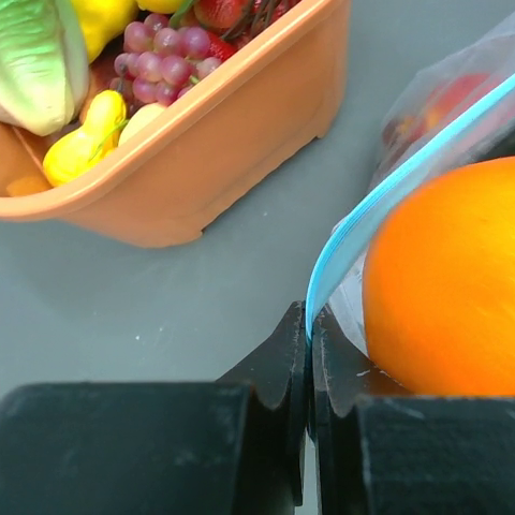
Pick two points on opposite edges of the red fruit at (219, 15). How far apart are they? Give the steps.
Real span ≈ 3.2 cm
Edges: (195, 15), (241, 15)
Span in pixels = 241 − 195 = 46 px
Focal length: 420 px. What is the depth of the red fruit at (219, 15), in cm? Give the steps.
Distance from the camera = focal length × real span ÷ span in pixels = 420 × 3.2 ÷ 46 = 29.2 cm
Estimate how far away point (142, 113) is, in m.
0.282
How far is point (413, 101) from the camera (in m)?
0.352
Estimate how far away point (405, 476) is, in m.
0.030
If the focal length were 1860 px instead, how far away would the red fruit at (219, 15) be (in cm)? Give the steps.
Distance from the camera = focal length × real span ÷ span in pixels = 1860 × 3.2 ÷ 46 = 129.4 cm
